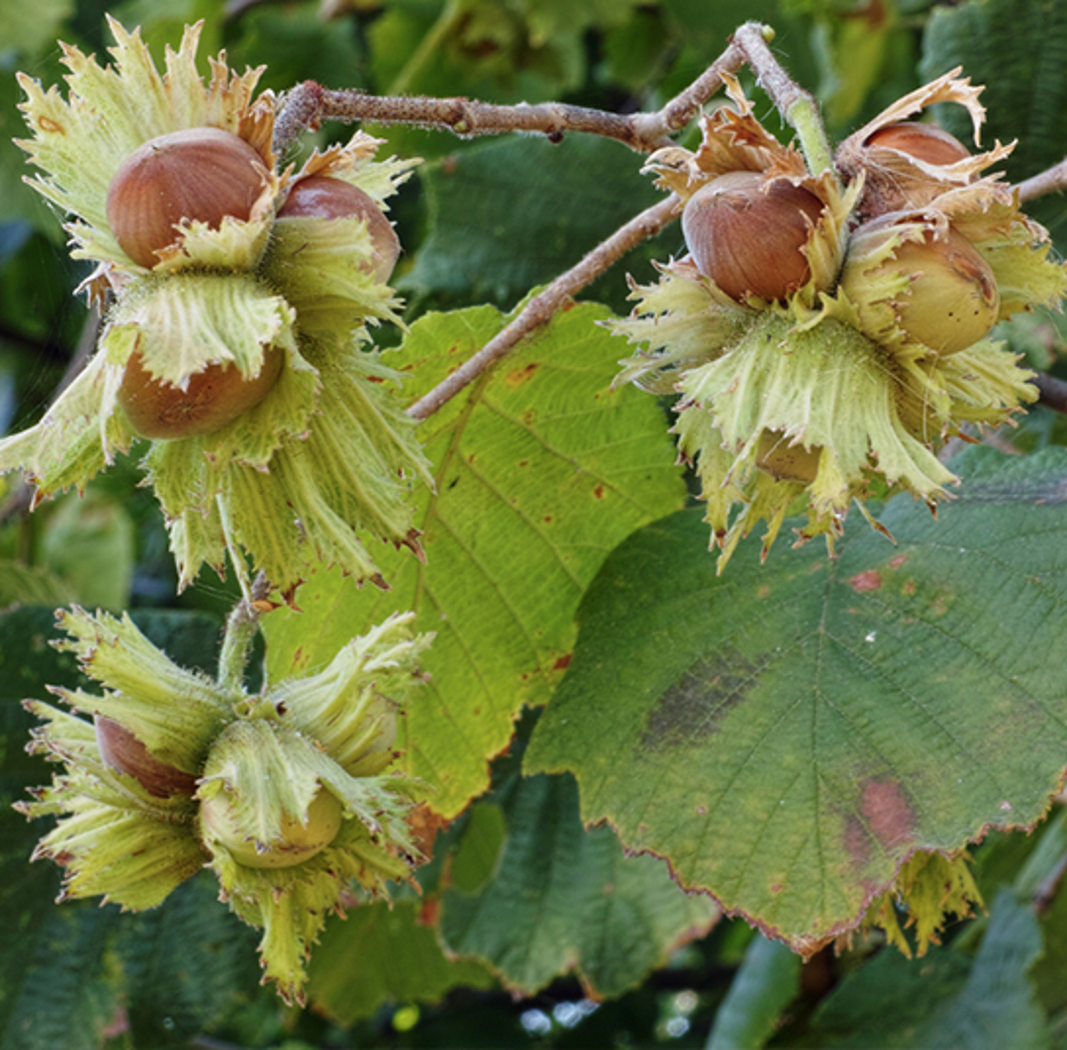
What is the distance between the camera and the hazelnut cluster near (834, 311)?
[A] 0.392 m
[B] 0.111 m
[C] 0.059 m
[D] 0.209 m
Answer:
[D]
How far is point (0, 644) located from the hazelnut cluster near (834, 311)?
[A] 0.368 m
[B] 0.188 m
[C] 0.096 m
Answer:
[B]
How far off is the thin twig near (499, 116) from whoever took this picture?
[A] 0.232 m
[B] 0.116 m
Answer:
[A]
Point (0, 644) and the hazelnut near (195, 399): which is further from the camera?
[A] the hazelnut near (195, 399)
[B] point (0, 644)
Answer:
[B]
